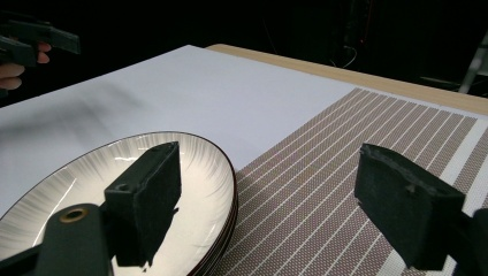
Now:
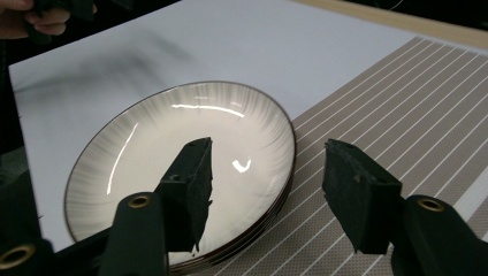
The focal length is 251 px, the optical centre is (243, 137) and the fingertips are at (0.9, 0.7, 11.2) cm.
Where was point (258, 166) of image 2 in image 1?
[200, 216]
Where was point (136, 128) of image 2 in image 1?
[76, 181]
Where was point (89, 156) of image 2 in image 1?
[15, 215]
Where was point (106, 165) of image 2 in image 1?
[36, 222]
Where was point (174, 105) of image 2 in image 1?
[122, 156]
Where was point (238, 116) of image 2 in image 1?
[187, 165]
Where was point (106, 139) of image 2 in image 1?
[41, 195]
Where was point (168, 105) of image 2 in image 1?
[116, 156]
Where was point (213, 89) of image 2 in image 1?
[163, 139]
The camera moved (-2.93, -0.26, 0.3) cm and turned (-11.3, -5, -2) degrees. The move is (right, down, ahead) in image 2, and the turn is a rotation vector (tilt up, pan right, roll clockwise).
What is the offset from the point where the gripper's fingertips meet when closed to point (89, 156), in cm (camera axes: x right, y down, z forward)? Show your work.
In image 1: (15, 215)
Lens distortion: small
Corrected for the turn = (15, 215) rotated by (11.3, 5, 2) degrees = (58, 153)
Parallax in x = 58 - 89 = -31 px
Pixels from centre = 58 - 243 = -185 px
Depth = (focal length * move right - pixels from centre * move ahead) / parallax = (251 * (-2.93) - (-185) * 0.3) / (-31) = (-735.43 - (-55.5)) / (-31) = -679.93 / (-31) = 21.9 cm
Right of the camera ≈ -13.6 cm
Down from the camera ≈ 1.7 cm
Offset = (right, down, depth) - fingertips = (-13.6, 1.7, 21.9) - (0.9, 0.7, 11.2) = (-14.5, 1.0, 10.7) cm
Between the fingers? no
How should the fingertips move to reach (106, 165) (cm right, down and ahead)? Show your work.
In image 1: (36, 222)
Lens distortion: small
Corrected for the turn = (36, 222) rotated by (11.3, 5, 2) degrees = (76, 160)
Parallax in x = 76 - 106 = -30 px
Pixels from centre = 76 - 243 = -167 px
Depth = (focal length * move right - pixels from centre * move ahead) / parallax = (251 * (-2.93) - (-167) * 0.3) / (-30) = (-735.43 - (-50.1)) / (-30) = -685.33 / (-30) = 22.8 cm
Right of the camera = (x - centre x) * depth / focal length = (106 - 243) * 22.8 / 251 = -12.4 cm
Down from the camera = (y - centre y) * depth / focal length = (165 - 137) * 22.8 / 251 = 2.5 cm
Offset = (right, down, depth) - fingertips = (-12.4, 2.5, 22.8) - (0.9, 0.7, 11.2) = (-13.3, 1.8, 11.6) cm
Between the fingers? no
